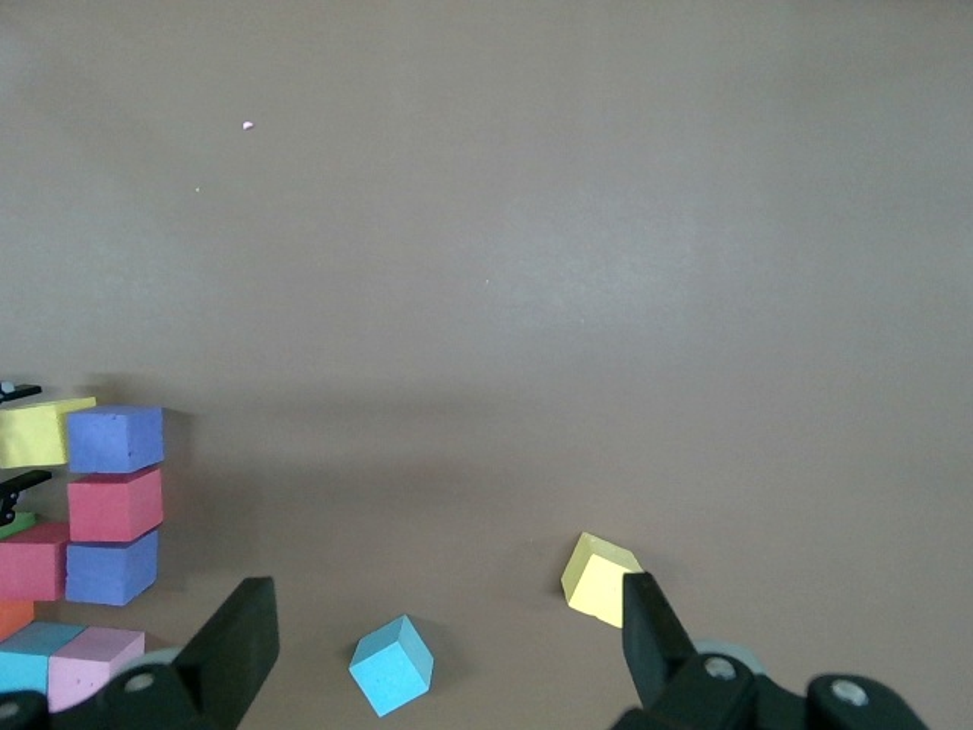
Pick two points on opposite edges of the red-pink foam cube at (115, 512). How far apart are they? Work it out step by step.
Real span ≈ 6.6 cm
Edges: (113, 474), (118, 541)
Apparent span = √((118 − 113)² + (541 − 474)²) = 67 px
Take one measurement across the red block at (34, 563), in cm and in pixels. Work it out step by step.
Real span ≈ 7.5 cm
Edges: (34, 526), (34, 599)
Apparent span = 599 − 526 = 73 px
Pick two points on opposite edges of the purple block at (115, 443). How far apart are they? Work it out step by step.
Real span ≈ 6.7 cm
Edges: (115, 406), (115, 473)
Apparent span = 473 − 406 = 67 px
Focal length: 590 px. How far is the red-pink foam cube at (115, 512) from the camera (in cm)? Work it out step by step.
Depth = focal length × real span / apparent span = 590 × 6.6 / 67 = 58.1 cm
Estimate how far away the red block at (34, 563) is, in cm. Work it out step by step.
Depth = focal length × real span / apparent span = 590 × 7.5 / 73 = 60.6 cm
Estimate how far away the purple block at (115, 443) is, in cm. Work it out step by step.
Depth = focal length × real span / apparent span = 590 × 6.7 / 67 = 59.0 cm
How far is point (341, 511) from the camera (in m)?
0.634
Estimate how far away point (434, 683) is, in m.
0.649
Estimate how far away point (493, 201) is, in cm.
60.5
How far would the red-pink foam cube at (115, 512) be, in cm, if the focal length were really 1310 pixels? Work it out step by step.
Depth = focal length × real span / apparent span = 1310 × 6.6 / 67 = 129.0 cm
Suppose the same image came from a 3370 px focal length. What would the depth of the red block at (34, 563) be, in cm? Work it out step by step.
Depth = focal length × real span / apparent span = 3370 × 7.5 / 73 = 346.2 cm
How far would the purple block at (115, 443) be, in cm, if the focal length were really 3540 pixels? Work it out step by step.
Depth = focal length × real span / apparent span = 3540 × 6.7 / 67 = 354.0 cm
